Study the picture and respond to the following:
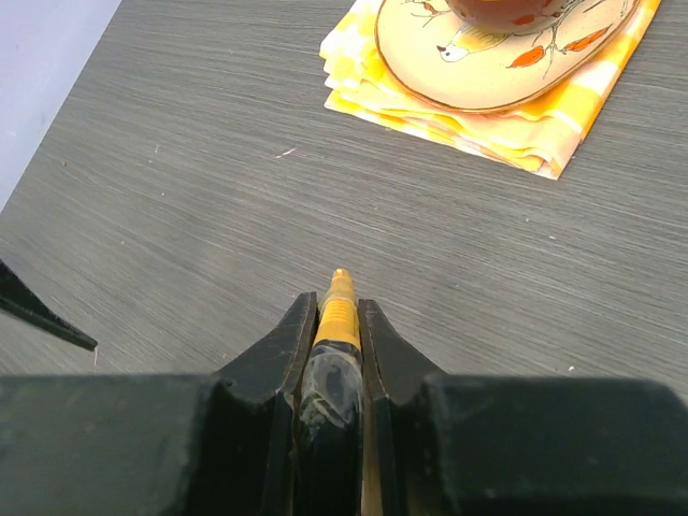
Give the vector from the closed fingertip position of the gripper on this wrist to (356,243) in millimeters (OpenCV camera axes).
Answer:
(12, -30, 210)

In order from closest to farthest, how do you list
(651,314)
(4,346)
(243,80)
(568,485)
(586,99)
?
(568,485) → (651,314) → (586,99) → (243,80) → (4,346)

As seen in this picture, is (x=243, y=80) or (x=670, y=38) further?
(x=243, y=80)

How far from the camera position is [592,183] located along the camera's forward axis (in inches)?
11.70

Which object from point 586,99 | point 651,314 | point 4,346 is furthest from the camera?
point 4,346

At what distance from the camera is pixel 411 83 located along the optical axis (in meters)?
0.35

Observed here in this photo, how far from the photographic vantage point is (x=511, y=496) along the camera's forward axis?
0.03 meters

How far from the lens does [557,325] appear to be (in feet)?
0.92

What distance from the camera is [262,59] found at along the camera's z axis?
0.47 meters

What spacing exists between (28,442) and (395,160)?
0.36 m

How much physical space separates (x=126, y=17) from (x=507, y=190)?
2.012ft

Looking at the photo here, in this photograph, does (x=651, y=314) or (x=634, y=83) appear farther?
(x=634, y=83)

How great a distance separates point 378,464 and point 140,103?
0.59 m

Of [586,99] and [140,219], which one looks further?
[140,219]

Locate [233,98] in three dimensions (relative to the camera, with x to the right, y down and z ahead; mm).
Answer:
(-126, -179, 471)

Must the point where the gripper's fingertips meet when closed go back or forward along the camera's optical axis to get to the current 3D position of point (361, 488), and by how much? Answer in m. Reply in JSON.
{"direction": "back", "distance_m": 0.074}

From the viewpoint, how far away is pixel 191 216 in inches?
17.51

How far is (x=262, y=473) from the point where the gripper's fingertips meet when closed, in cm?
9.2

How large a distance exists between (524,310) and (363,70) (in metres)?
0.25

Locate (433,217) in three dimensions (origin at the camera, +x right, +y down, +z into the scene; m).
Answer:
(0.071, -0.032, 0.338)

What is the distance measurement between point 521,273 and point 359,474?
0.26 metres

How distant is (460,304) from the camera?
0.31m

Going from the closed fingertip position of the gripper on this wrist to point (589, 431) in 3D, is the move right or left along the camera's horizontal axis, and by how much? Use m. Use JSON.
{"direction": "right", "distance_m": 0.021}

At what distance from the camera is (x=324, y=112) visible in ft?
1.35

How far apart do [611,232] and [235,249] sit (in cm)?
31.3

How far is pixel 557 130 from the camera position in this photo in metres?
0.29

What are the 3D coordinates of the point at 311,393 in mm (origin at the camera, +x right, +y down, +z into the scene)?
(-6, 25, 79)
